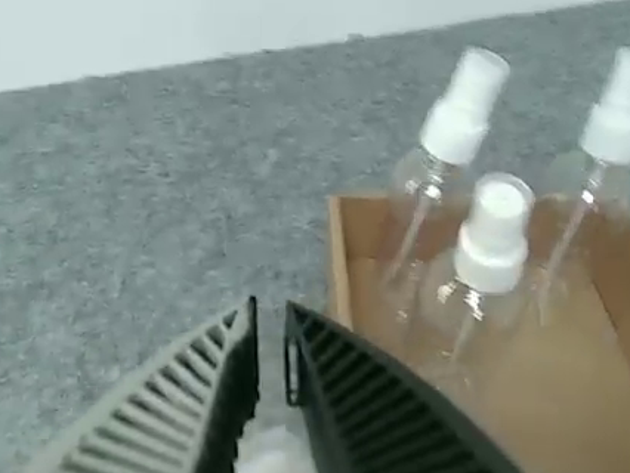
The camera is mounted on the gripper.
Query: How far does the camera sit from the spot at pixel (49,288) in inches? A rough figure will do.
Result: About 13 inches.
Query: The spot at pixel (371,73) closer than the spot at pixel (12,396)? Yes or no?
Result: No.
Query: Let me know the depth of the spot at pixel (150,436). Give it in inches. A rough figure will do.
Result: About 4 inches.
